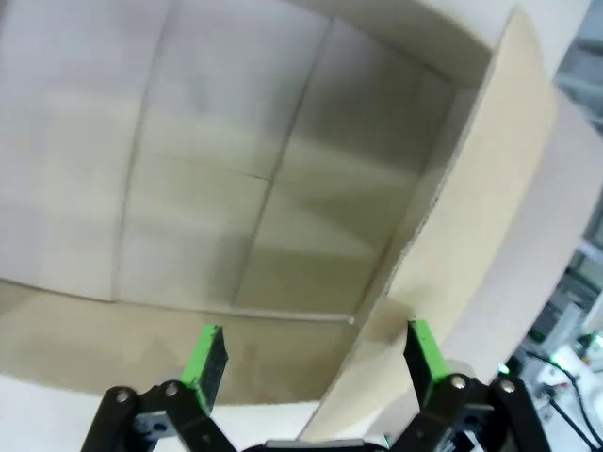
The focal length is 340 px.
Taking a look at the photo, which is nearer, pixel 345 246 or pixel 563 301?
pixel 345 246

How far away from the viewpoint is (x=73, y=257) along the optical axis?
215 mm

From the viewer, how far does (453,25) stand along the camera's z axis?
13.4cm

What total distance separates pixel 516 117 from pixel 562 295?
1.46 meters

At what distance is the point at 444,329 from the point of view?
7.90 inches

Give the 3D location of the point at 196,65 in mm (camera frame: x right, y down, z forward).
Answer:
(-66, -105, 189)

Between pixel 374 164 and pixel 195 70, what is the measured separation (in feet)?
0.49

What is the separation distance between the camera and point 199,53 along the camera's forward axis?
0.19 meters

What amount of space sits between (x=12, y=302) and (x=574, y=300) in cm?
172.3

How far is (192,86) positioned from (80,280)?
16.7cm

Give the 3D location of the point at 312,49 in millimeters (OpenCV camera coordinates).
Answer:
(7, -123, 206)

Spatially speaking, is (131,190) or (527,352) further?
(527,352)

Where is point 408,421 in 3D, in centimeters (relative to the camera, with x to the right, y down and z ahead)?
(18.7, 32.9, 51.7)

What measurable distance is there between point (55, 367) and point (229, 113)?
20.1 centimetres

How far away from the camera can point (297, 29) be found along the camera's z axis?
19.6 centimetres

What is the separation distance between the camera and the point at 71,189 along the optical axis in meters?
0.20

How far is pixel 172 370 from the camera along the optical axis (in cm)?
20.8

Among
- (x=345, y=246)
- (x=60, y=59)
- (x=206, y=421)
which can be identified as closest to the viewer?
(x=206, y=421)

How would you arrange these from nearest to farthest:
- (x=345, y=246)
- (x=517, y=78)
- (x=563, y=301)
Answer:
(x=517, y=78)
(x=345, y=246)
(x=563, y=301)

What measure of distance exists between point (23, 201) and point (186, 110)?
0.14 metres

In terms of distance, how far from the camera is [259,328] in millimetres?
280

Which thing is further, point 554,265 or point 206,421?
point 554,265

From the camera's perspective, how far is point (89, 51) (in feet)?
0.53
